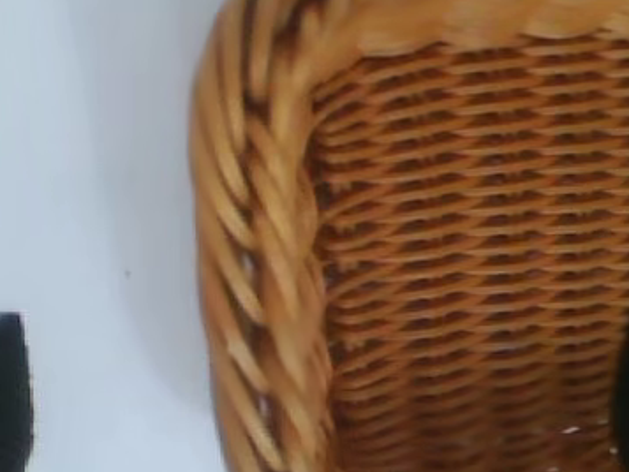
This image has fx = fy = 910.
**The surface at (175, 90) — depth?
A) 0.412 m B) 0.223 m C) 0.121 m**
B)

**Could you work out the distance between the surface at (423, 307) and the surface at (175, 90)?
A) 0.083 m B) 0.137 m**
A)

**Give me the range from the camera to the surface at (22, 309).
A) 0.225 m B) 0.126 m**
A)

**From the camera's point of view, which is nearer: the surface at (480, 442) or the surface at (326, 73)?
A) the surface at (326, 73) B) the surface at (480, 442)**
A)

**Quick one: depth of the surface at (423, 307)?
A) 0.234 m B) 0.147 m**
A)

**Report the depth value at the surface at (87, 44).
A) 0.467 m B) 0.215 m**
B)

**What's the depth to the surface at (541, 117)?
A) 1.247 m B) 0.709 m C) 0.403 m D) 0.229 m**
D)

